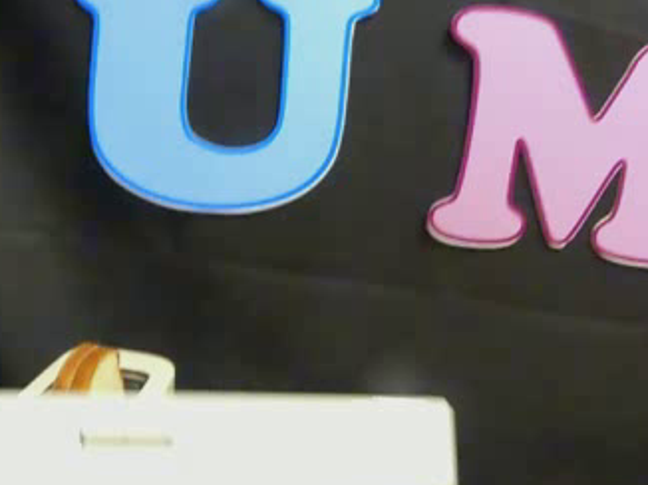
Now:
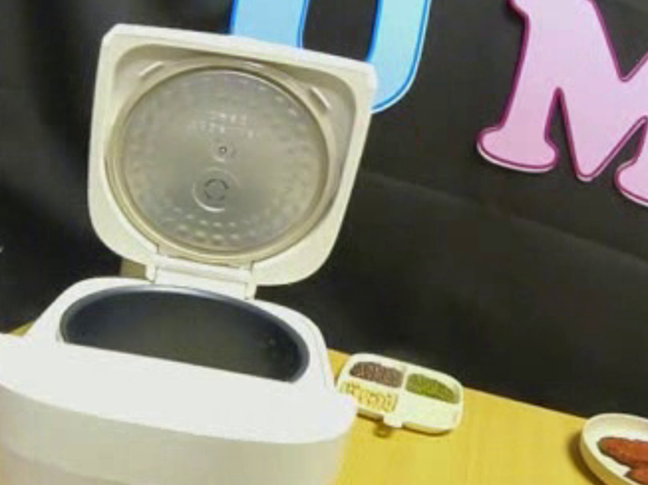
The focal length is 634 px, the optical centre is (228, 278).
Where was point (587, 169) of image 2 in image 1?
[559, 235]
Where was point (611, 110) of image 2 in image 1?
[582, 157]
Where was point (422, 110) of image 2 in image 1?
[354, 185]
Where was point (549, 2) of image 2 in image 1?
[501, 30]
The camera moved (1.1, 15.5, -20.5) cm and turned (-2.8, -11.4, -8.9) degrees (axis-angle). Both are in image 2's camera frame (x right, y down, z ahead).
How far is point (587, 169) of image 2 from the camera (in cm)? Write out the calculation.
In image 1: (559, 235)
Lens distortion: too large to triangulate
Depth by eye ≈ 78.1 cm
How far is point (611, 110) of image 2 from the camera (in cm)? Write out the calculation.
In image 1: (582, 157)
Lens distortion: too large to triangulate
Depth by eye ≈ 73.9 cm
